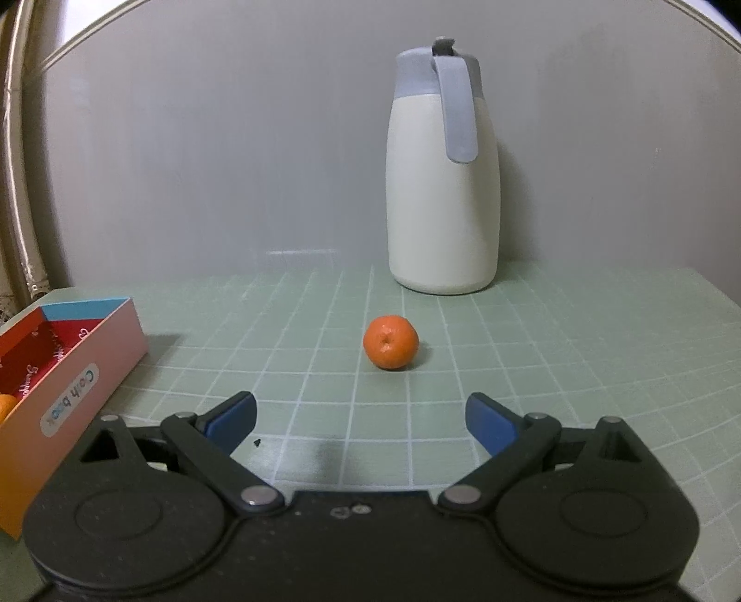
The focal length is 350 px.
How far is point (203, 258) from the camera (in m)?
0.50
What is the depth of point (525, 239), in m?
0.43
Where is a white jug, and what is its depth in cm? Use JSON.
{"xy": [442, 181], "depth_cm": 29.3}
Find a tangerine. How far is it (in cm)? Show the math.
Position in the image: (392, 341)
Edge pixels: (363, 348), (418, 337)
Apparent size = sqrt((418 - 363)**2 + (348 - 337)**2) = 56 px
Physical size ~ 3.8 cm
Distance from the camera = focal length * physical size / apparent size = 350 * 3.8 / 56 = 23.8 cm
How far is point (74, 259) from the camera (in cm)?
53.1
